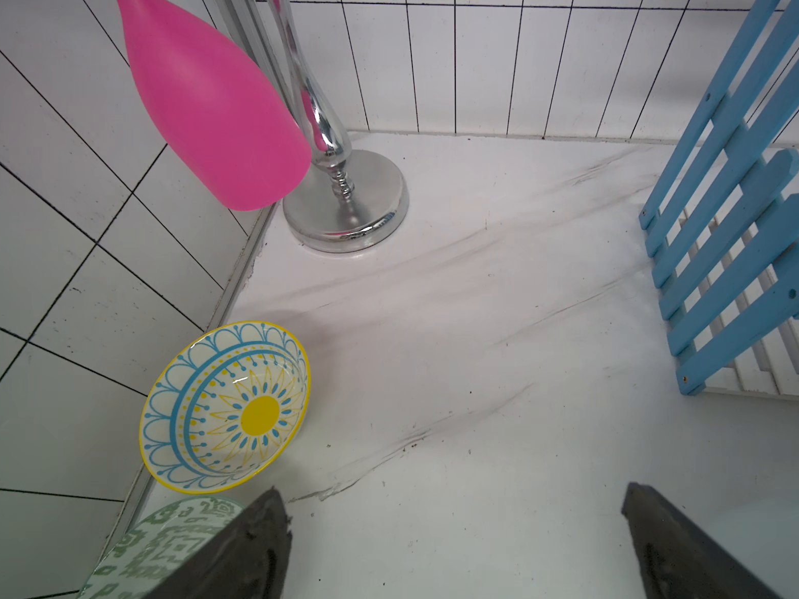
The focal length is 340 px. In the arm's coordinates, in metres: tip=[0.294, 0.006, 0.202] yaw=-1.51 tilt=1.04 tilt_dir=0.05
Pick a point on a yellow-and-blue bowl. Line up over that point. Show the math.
Yellow-and-blue bowl: at (226, 410)
Spot straight below the gripper: (443, 525)
Offset right in the image: about -0.190 m
Offset up in the image: about 0.080 m
Image right, in the arm's axes = (cos(yaw), sin(yaw)) = (cos(-1.51), sin(-1.51)) = (0.061, -0.998)
Image up, in the arm's axes = (-sin(yaw), cos(yaw)) = (0.998, 0.061)
Move = offset right * image right + offset up * image up = -0.190 * (0.061, -0.998) + 0.080 * (0.998, 0.061) = (0.068, 0.195) m
New position = tip + move = (0.294, 0.006) + (0.068, 0.195) = (0.362, 0.201) m
Length of the move = sqrt(0.068^2 + 0.195^2) = 0.207 m
Already lined up (within 0.02 m)? 0.207 >= 0.02, so no
